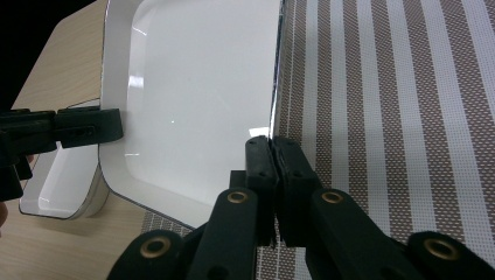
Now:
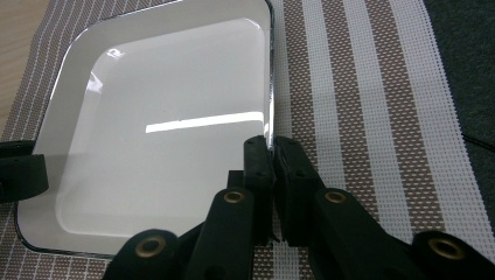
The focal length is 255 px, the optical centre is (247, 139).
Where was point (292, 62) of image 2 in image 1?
[412, 36]
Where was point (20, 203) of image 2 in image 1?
moved
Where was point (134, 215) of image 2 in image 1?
hidden
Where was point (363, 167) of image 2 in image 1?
[481, 103]
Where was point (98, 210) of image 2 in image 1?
hidden
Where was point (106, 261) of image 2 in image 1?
hidden
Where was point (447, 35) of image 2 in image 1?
out of view
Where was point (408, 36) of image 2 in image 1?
out of view
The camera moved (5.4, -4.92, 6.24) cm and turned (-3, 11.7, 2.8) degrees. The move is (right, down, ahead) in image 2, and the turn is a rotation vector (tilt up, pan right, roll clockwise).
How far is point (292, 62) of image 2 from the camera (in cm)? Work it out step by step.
In image 1: (412, 36)
Lens distortion: small
Corrected for the turn = (412, 36) rotated by (3, -11.7, -2.8) degrees = (344, 25)
Disparity in x = 344 - 292 = 52 px
Pixels from centre = 344 - 247 = 97 px
Depth = (focal length × move right - pixels from centre × move ahead) / disparity = (255 × 5.4 - 97 × 6.24) / 52 = (1377 - 605.28) / 52 = 771.72 / 52 = 14.8 cm
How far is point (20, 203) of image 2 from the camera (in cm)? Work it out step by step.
In image 1: it moved, so can't triangulate
Estimated depth ≈ 14.0 cm
